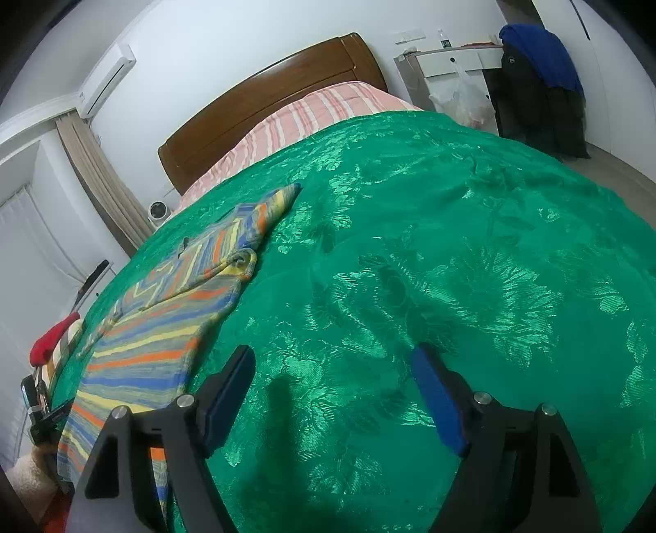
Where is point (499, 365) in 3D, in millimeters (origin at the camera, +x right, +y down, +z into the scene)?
(70, 35, 84)

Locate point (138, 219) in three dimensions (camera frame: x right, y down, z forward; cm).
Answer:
(-198.0, -63.7, 198.8)

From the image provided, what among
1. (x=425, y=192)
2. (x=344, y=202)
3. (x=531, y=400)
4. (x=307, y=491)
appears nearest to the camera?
(x=531, y=400)

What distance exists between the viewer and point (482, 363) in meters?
0.089

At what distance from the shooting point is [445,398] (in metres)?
0.073

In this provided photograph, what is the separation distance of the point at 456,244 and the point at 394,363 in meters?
0.083

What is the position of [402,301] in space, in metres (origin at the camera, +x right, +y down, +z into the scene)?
(0.040, 0.011, 0.134)

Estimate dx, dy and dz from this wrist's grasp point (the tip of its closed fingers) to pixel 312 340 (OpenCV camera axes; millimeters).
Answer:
(-12, -1, 21)

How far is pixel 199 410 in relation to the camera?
66 millimetres

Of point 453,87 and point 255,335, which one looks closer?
point 255,335

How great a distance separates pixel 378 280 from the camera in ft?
0.500

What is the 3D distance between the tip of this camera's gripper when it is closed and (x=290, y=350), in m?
0.036

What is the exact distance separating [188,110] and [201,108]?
0.451 ft

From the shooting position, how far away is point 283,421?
0.120 m

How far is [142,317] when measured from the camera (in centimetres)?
29.2

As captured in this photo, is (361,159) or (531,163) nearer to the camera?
(531,163)

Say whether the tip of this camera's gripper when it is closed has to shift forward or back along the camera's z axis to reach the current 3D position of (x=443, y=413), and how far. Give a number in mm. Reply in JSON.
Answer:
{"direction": "back", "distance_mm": 57}

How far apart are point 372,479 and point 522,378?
0.075 m

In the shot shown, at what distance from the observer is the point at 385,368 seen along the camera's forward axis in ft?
0.394

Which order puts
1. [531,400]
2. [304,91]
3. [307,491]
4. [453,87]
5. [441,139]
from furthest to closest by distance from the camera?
[304,91] > [453,87] > [441,139] > [307,491] > [531,400]

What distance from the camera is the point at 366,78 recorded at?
4.234ft

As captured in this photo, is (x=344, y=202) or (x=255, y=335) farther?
(x=344, y=202)

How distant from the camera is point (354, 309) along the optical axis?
5.88 inches

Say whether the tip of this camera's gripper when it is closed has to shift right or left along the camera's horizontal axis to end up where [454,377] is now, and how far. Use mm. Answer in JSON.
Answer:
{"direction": "right", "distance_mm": 45}

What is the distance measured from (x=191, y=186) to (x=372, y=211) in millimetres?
2025

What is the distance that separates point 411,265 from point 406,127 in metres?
0.439

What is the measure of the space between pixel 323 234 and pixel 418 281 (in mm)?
118
